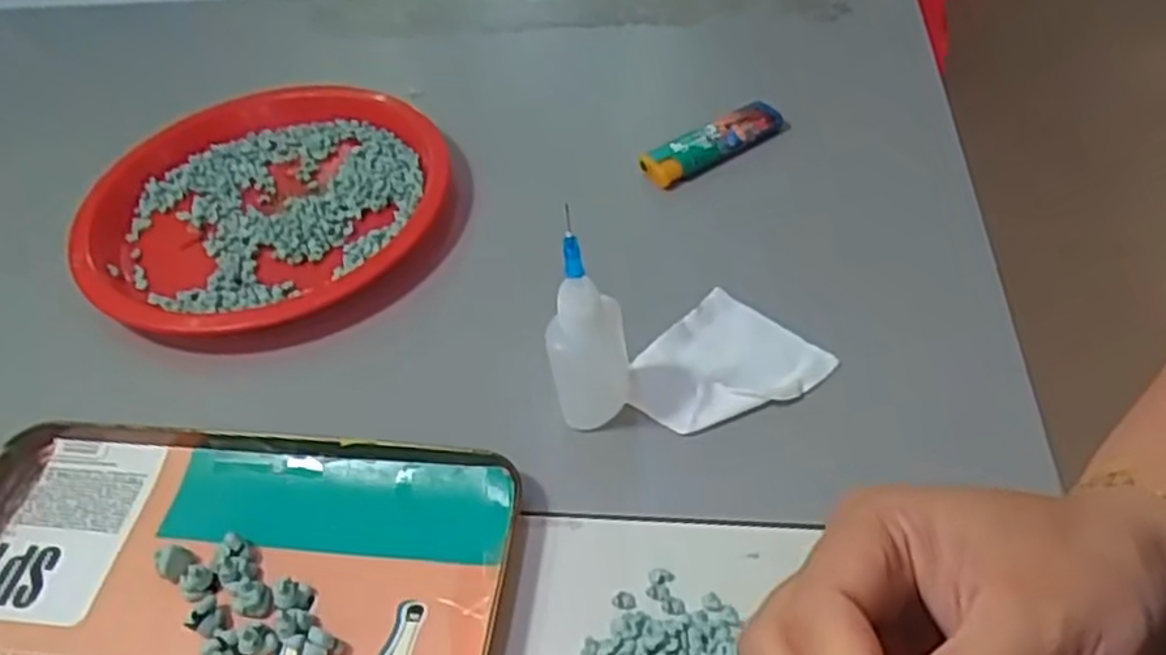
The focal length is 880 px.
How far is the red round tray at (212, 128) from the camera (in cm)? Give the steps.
Edge pixels: (70, 274), (449, 147)
Actual span ≈ 20.2 cm
Span in pixels = √((449 - 70)² + (274 - 147)²) = 400 px
Distance from the camera = focal length · actual span / span in pixels = 880 · 20.2 / 400 = 44.4 cm
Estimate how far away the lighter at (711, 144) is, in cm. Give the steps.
Edge pixels: (647, 176), (780, 113)
Actual span ≈ 7.6 cm
Span in pixels = √((780 - 647)² + (176 - 113)²) = 147 px
Distance from the camera = focal length · actual span / span in pixels = 880 · 7.6 / 147 = 45.5 cm
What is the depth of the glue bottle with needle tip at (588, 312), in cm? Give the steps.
Edge pixels: (564, 205), (598, 428)
Actual span ≈ 8.2 cm
Span in pixels = √((598 - 564)² + (428 - 205)²) = 226 px
Distance from the camera = focal length · actual span / span in pixels = 880 · 8.2 / 226 = 31.9 cm
